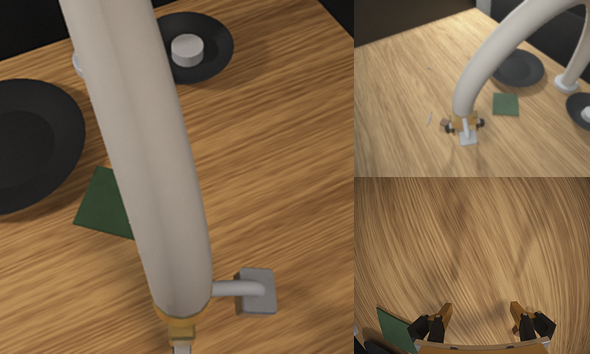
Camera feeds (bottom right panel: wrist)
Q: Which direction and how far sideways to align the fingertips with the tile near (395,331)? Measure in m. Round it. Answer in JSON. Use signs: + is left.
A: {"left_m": 0.17}
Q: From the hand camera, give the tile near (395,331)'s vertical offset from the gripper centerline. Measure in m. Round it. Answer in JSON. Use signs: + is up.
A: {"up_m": -0.08}
